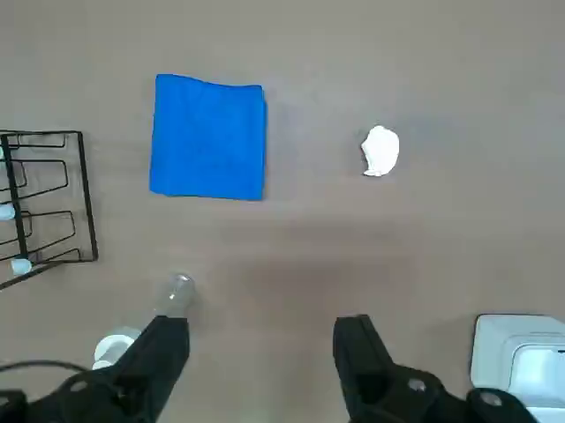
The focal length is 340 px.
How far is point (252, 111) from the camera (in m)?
0.544
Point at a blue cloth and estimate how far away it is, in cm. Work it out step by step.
Position in the image: (208, 125)
Edges: (205, 195), (212, 84)
Size in the image = sqrt((212 - 205)**2 + (195 - 84)**2) = 111 px
True size ~ 18.0 cm
Distance from the camera = focal length * true size / size in the image = 340 * 18.0 / 111 = 55.1 cm
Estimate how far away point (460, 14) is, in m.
0.530
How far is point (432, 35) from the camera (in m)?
0.535
